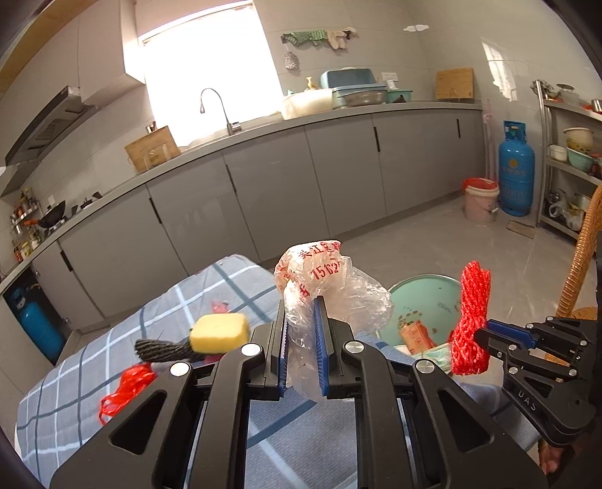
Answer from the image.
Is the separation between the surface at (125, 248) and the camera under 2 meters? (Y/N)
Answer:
Y.
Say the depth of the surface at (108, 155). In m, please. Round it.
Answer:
Roughly 1.21 meters.
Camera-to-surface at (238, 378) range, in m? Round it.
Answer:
Roughly 0.06 meters.
